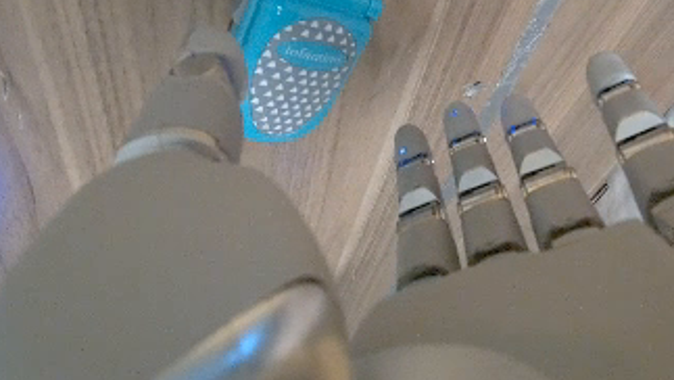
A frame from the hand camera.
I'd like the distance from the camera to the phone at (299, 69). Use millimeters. It's 189 millimeters away.
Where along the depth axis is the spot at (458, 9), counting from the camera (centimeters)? Roughly 23 centimeters.
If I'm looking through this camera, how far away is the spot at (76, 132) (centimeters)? 22 centimeters.
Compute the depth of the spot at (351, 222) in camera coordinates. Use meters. About 0.36 meters from the camera.
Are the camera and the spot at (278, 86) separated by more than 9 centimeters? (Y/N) Y
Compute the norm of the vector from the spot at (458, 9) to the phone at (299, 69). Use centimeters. About 10 centimeters apart.
